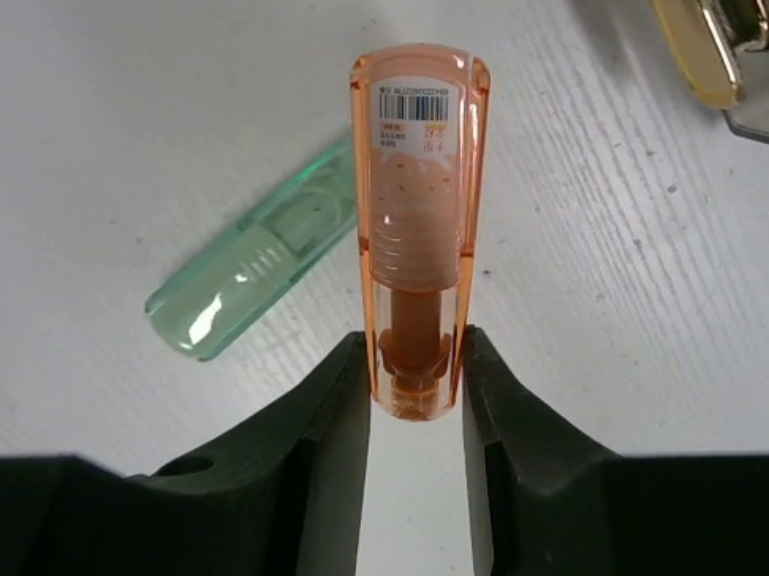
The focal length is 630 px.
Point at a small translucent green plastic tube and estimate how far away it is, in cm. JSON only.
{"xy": [238, 277], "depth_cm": 18.2}
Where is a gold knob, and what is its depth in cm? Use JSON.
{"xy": [712, 16], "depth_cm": 12.8}
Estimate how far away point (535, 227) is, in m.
0.194
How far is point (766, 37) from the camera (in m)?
0.133
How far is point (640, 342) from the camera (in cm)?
20.8
